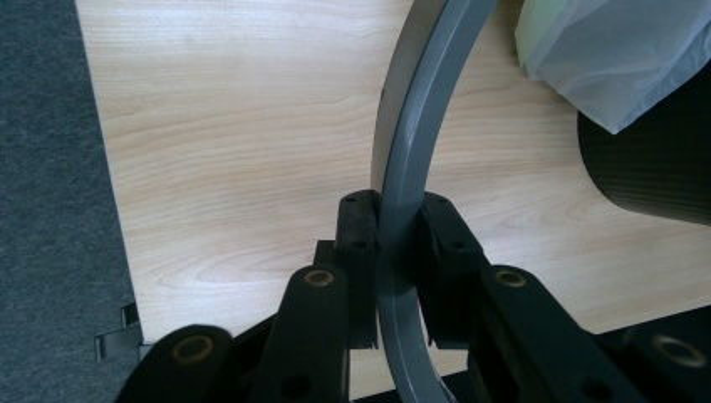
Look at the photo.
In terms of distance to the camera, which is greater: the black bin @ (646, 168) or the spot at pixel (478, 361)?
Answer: black bin @ (646, 168)
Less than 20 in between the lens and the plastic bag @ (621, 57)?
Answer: Yes
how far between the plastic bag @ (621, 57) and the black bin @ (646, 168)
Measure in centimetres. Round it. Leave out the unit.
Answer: 11
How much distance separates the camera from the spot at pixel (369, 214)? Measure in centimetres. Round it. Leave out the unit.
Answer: 9
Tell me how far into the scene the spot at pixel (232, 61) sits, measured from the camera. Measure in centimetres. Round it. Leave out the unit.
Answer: 28
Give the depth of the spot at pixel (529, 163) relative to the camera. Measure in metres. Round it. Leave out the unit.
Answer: 0.35
